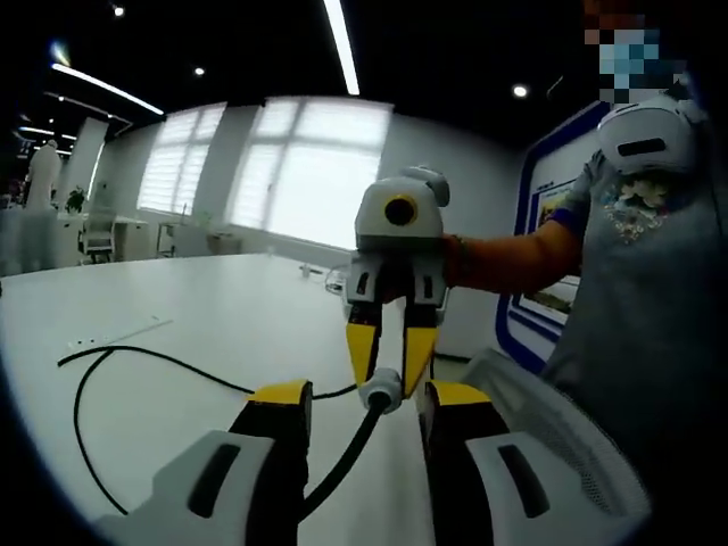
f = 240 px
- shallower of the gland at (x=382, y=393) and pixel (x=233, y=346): the gland at (x=382, y=393)
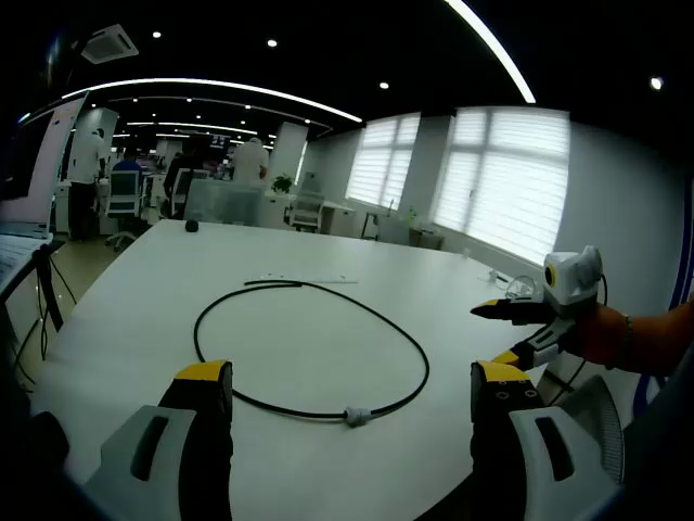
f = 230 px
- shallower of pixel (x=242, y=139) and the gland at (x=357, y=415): the gland at (x=357, y=415)
